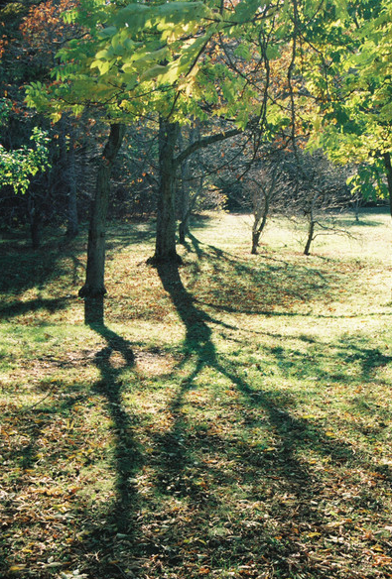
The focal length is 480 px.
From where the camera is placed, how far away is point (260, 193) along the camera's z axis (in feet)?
68.4

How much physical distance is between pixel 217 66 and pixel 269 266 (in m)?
13.5

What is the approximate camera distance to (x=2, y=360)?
26.2ft

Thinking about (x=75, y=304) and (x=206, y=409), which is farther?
(x=75, y=304)

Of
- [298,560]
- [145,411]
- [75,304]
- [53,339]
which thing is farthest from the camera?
[75,304]

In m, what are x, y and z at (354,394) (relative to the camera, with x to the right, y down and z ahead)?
(2.32, 1.53, 6.99)

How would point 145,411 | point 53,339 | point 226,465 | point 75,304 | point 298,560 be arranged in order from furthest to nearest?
point 75,304, point 53,339, point 145,411, point 226,465, point 298,560

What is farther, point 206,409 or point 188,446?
point 206,409

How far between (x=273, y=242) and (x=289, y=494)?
69.7 feet

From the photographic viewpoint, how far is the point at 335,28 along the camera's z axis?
28.5 ft

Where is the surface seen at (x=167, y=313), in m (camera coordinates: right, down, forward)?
(-0.78, 0.66, 13.10)

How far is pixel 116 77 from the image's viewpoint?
3.30 meters

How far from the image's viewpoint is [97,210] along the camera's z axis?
42.4ft

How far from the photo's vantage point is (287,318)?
1264 centimetres

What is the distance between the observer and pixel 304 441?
5.47m

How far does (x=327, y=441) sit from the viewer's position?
548 centimetres

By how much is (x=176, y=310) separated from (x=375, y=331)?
17.4ft

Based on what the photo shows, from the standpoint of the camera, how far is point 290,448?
17.4 ft

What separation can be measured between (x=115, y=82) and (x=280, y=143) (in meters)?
10.0

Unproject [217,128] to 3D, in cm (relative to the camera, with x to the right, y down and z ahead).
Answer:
(90, -660, 1978)

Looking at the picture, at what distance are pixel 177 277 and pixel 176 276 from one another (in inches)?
4.3

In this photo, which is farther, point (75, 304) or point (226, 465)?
point (75, 304)

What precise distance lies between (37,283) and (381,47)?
1235 centimetres
